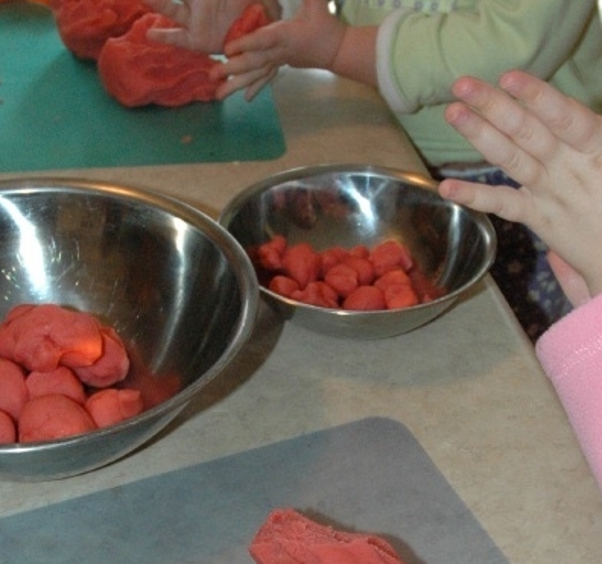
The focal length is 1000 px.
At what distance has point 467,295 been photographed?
801 millimetres

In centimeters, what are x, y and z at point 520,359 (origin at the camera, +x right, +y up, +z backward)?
(16, -6, -74)

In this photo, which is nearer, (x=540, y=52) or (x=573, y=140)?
(x=573, y=140)

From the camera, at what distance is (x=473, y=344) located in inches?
29.7

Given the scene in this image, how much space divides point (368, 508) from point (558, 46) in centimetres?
65

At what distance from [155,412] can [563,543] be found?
253mm

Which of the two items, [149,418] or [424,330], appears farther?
[424,330]

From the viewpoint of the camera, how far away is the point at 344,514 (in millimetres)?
612

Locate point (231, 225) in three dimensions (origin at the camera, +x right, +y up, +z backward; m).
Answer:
(-0.05, 0.04, -0.79)

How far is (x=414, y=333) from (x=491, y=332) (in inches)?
2.4

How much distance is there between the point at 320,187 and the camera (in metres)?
0.85

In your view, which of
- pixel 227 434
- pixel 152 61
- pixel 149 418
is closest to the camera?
pixel 149 418

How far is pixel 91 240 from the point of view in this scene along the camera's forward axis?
76 cm

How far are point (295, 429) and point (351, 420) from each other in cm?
4

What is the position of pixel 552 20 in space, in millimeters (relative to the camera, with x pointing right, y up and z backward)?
(258, 268, -1029)

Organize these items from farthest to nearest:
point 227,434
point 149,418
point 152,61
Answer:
1. point 152,61
2. point 227,434
3. point 149,418

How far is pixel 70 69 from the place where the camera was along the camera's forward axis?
1.13m

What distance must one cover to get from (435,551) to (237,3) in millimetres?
684

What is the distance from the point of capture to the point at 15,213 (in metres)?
0.75

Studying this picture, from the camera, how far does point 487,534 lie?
601mm

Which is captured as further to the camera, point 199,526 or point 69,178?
point 69,178

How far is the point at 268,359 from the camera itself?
0.73m

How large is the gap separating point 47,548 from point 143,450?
0.31 feet
